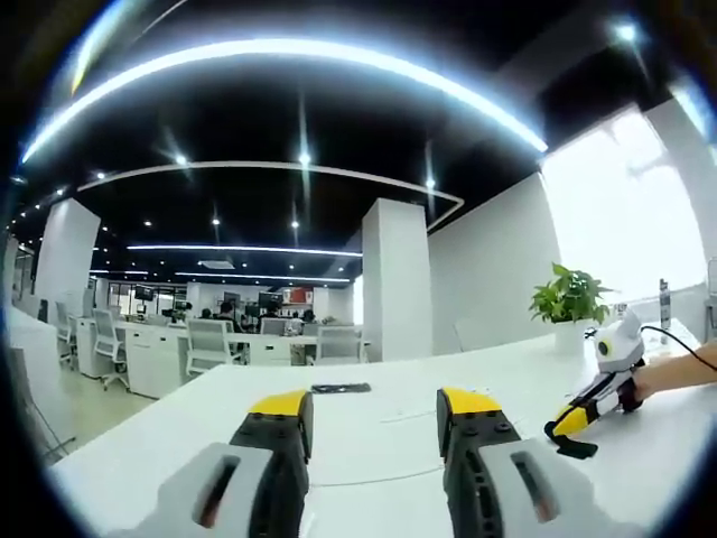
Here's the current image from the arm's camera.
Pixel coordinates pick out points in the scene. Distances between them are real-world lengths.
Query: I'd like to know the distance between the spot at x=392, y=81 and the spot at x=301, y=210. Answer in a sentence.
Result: The vector from the spot at x=392, y=81 to the spot at x=301, y=210 has a length of 252 centimetres.
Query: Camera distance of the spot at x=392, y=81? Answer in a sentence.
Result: From where the picture was taken, the spot at x=392, y=81 is about 146 centimetres away.
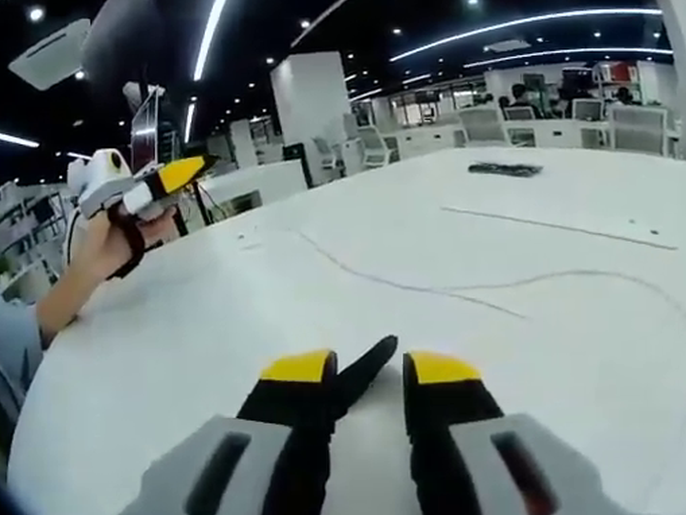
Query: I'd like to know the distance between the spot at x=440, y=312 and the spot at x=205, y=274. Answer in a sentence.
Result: The vector from the spot at x=440, y=312 to the spot at x=205, y=274 has a length of 30 centimetres.
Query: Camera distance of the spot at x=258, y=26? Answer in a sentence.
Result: From where the picture was taken, the spot at x=258, y=26 is about 308 centimetres away.
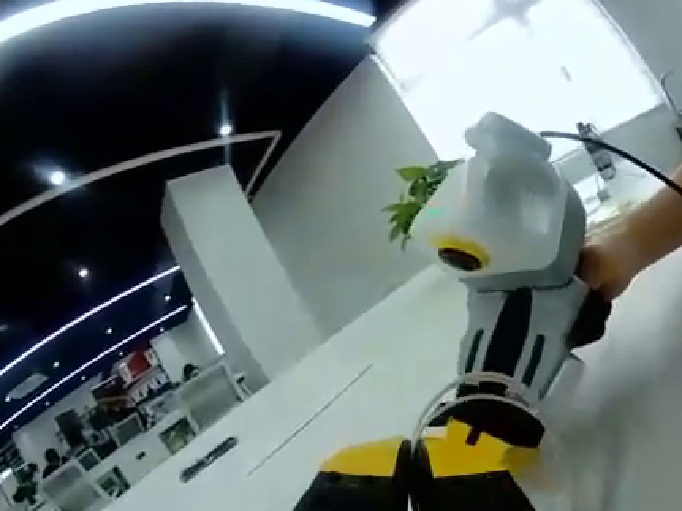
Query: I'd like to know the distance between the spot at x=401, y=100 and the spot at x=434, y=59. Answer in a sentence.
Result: The vector from the spot at x=401, y=100 to the spot at x=434, y=59 has a length of 44 centimetres.
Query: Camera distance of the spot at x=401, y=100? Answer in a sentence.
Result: From where the picture was taken, the spot at x=401, y=100 is about 249 centimetres away.
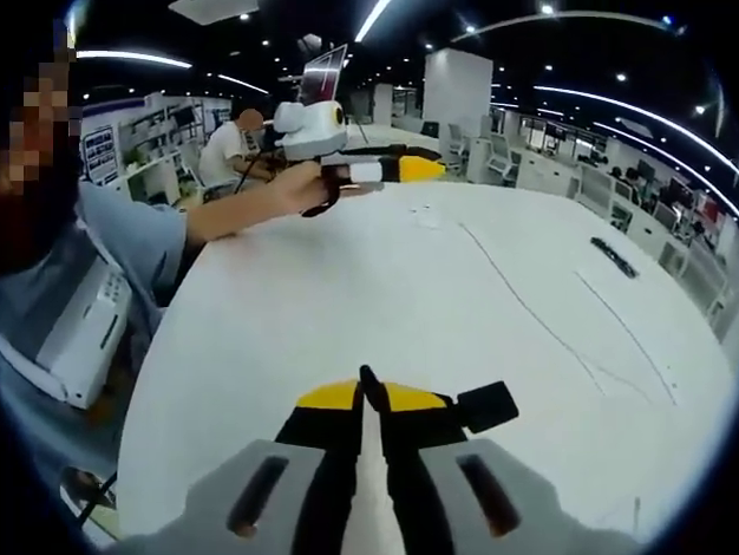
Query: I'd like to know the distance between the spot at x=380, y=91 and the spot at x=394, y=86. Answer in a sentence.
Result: The vector from the spot at x=380, y=91 to the spot at x=394, y=86 has a length of 35 centimetres.
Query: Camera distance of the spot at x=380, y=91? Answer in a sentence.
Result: From where the picture was taken, the spot at x=380, y=91 is about 452 centimetres away.
